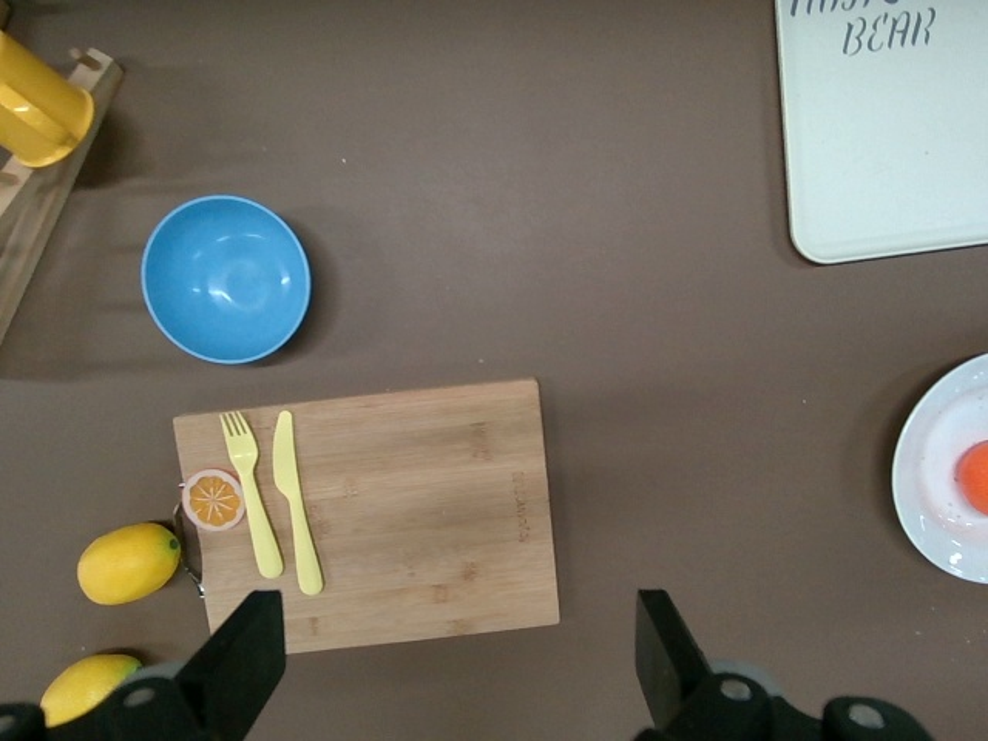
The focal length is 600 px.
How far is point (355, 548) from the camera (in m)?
0.553
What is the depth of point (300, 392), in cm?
54.5
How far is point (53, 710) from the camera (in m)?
0.516
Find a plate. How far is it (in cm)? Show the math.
Location: (933, 480)
Edges: (939, 378), (939, 567)
Span in pixels = 567 - 378 = 189 px
Real span ≈ 18.0 cm
Distance from the camera = focal length * real span / span in pixels = 600 * 18.0 / 189 = 57.1 cm
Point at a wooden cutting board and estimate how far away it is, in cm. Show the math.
Location: (417, 494)
Edges: (184, 540), (548, 501)
Span in pixels = sqrt((548 - 184)^2 + (540 - 501)^2) = 366 px
Real span ≈ 34.1 cm
Distance from the camera = focal length * real span / span in pixels = 600 * 34.1 / 366 = 55.9 cm
